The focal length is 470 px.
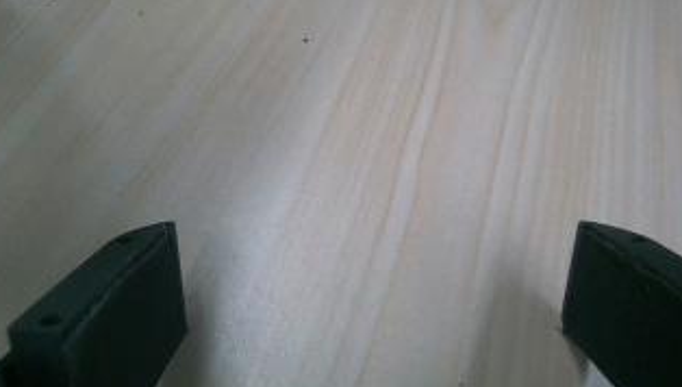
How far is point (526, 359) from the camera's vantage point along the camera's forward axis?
0.099m

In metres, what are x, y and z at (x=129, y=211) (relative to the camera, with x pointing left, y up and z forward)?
(0.052, -0.005, 0.113)

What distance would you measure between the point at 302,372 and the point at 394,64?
0.300 feet

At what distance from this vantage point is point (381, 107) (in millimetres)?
133

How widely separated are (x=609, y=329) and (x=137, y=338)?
0.074 meters

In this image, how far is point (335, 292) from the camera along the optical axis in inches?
4.13

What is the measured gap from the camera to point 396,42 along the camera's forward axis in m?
0.147

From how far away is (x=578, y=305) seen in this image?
9.3 centimetres

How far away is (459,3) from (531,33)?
25mm

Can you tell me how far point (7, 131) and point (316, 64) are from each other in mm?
86

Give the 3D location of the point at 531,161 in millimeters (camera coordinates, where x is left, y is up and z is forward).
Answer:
(-50, 8, 125)

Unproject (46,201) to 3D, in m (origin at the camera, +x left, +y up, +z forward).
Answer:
(0.073, -0.002, 0.114)

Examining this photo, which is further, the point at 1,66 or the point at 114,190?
the point at 1,66

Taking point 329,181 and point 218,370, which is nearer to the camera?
point 218,370

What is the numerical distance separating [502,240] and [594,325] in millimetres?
36

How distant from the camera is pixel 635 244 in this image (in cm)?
7.3

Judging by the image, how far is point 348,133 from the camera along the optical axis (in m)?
0.128

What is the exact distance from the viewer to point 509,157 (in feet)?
0.412

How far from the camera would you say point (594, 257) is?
3.14 inches

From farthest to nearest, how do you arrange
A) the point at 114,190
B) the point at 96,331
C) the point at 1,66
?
the point at 1,66
the point at 114,190
the point at 96,331

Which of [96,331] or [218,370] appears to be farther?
[218,370]

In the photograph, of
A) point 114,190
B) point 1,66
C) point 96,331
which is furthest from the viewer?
point 1,66

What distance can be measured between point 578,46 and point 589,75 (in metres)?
0.012
